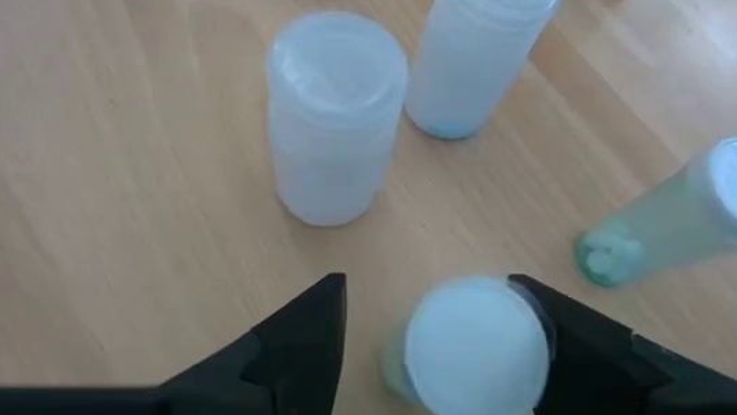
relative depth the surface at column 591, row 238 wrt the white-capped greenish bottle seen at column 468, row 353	7.6 centimeters
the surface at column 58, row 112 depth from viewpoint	15.7 centimeters
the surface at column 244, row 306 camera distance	13.8 centimeters
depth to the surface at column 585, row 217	16.2 centimeters
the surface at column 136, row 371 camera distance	12.9 centimeters
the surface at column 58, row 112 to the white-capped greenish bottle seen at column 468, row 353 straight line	15.6 centimeters
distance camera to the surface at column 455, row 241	15.3 centimeters
